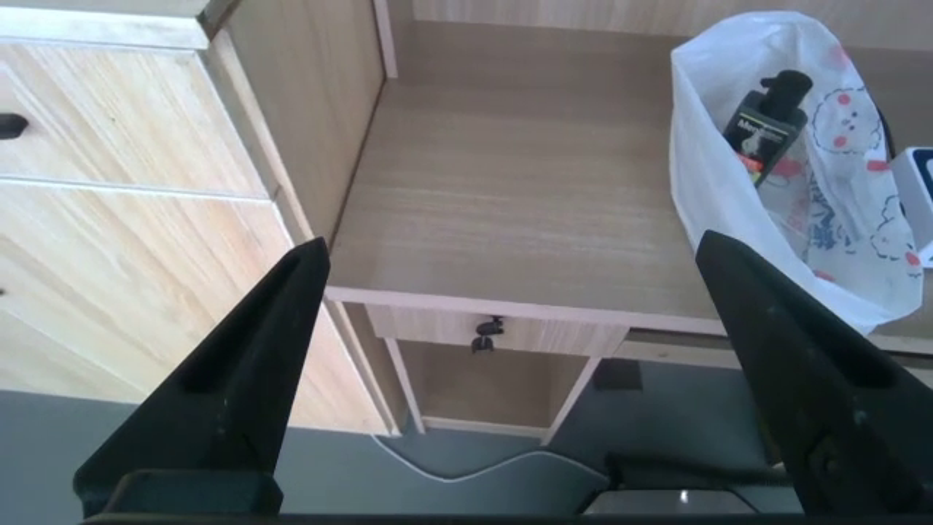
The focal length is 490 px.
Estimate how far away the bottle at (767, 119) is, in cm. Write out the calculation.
Real size ≈ 5.9 cm
Opposite edges: (743, 101), (794, 140)
Size in the image = √((794 - 743)² + (140 - 101)²) = 64 px
Distance = focal length × real size / size in the image = 490 × 5.9 / 64 = 45.2 cm
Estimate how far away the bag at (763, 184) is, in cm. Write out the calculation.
Real size ≈ 19.6 cm
Opposite edges: (677, 208), (885, 151)
Size in the image = √((885 - 677)² + (208 - 151)²) = 216 px
Distance = focal length × real size / size in the image = 490 × 19.6 / 216 = 44.5 cm
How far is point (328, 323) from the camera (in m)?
0.548
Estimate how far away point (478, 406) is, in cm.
94.9
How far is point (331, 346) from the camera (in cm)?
60.7
